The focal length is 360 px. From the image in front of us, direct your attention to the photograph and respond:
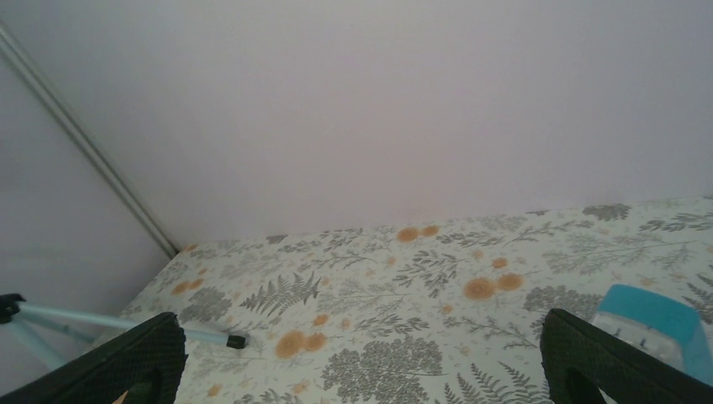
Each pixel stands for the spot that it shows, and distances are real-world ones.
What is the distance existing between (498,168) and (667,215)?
0.22 metres

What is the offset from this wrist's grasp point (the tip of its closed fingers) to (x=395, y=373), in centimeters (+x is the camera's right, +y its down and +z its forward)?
(4.3, 16.6, 33.3)

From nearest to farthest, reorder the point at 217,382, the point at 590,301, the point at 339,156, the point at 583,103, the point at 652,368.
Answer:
the point at 652,368, the point at 590,301, the point at 583,103, the point at 217,382, the point at 339,156

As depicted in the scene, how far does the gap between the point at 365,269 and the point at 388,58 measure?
32.9 centimetres

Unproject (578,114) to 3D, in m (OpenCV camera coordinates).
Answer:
(0.290, -0.118, 0.469)

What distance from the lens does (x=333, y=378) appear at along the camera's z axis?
1.485ft

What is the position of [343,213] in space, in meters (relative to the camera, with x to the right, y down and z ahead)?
(-0.028, 0.016, 0.702)

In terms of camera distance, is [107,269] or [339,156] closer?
[339,156]

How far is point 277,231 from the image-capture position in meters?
0.79

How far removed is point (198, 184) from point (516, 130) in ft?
2.09

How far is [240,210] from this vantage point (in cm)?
78.9

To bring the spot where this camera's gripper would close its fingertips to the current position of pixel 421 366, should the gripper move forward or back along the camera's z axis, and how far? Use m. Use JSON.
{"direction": "forward", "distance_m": 0.328}

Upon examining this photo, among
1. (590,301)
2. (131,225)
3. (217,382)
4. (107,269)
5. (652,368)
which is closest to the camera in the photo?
(652,368)

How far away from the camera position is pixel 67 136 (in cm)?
76.4

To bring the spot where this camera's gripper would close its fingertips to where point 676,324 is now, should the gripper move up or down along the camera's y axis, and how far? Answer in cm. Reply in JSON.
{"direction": "down", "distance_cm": 2.5}

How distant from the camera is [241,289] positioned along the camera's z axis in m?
0.68

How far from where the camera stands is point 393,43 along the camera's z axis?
1.598 ft

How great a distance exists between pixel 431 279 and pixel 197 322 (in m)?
0.42

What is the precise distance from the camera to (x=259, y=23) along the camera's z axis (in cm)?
52.8

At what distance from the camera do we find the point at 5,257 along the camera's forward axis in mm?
652

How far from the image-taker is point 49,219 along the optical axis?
717 mm

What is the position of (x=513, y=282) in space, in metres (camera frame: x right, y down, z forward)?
(0.206, 0.102, 0.477)

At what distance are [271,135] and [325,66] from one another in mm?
171

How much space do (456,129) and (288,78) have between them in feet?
0.89

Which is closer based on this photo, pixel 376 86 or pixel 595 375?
pixel 595 375

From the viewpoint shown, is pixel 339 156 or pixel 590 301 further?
pixel 339 156

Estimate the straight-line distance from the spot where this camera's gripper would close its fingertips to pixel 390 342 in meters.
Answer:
0.40
